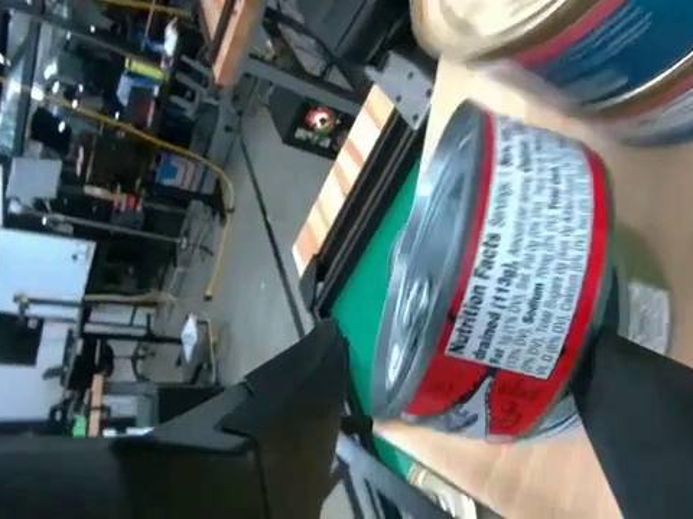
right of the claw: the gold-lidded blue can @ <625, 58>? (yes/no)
yes

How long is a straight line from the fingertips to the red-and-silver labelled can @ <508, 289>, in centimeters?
around 2.5 cm

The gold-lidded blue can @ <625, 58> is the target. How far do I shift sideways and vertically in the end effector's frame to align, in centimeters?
right by 4.2 cm, up by 6.4 cm

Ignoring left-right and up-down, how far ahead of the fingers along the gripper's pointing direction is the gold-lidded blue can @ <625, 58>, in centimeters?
around 2.7 cm

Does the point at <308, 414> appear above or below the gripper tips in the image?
below

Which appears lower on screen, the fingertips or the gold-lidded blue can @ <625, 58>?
the fingertips

